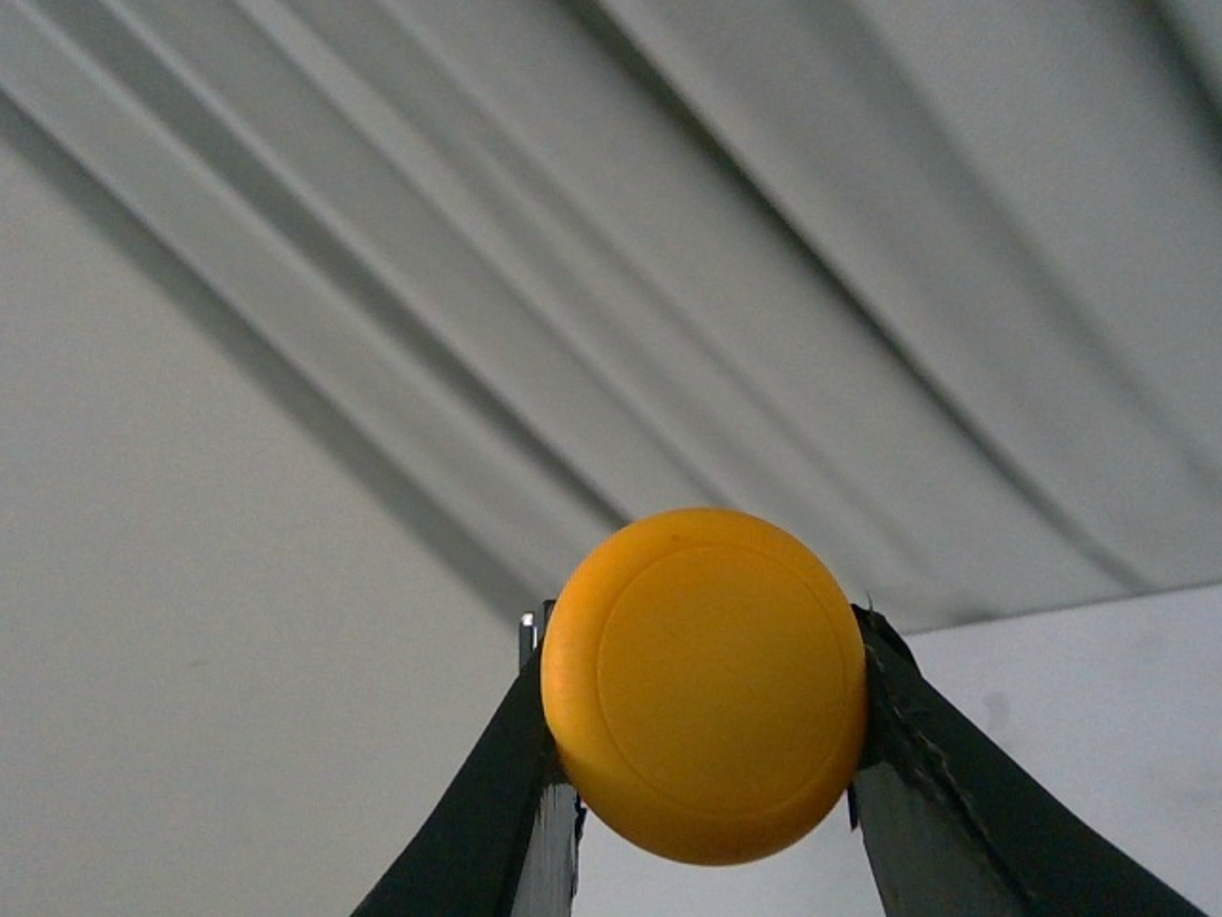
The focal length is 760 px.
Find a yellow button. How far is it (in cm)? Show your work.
Pixel: (707, 658)
Edge pixels: (704, 509), (704, 862)
Size in pixels = 862 - 509 = 353 px
Real size: about 3.7 cm
Distance from the camera = focal length * real size / size in pixels = 760 * 3.7 / 353 = 8.0 cm
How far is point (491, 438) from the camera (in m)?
0.737
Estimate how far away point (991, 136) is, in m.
0.327
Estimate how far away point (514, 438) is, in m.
0.717
